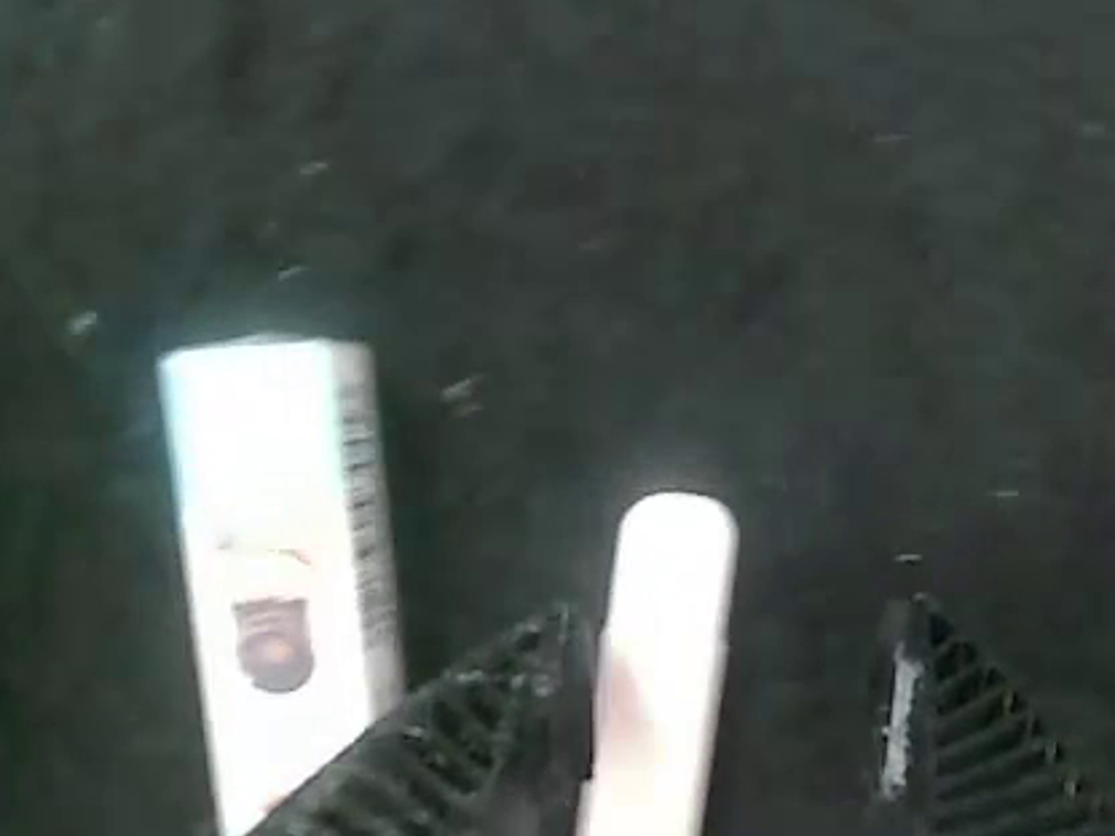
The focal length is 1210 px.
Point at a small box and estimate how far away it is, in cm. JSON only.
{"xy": [282, 558], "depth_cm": 12.3}
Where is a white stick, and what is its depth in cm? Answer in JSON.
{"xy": [655, 671], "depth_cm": 12.8}
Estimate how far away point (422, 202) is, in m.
0.136
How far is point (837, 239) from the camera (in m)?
0.135
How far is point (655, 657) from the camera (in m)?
0.128
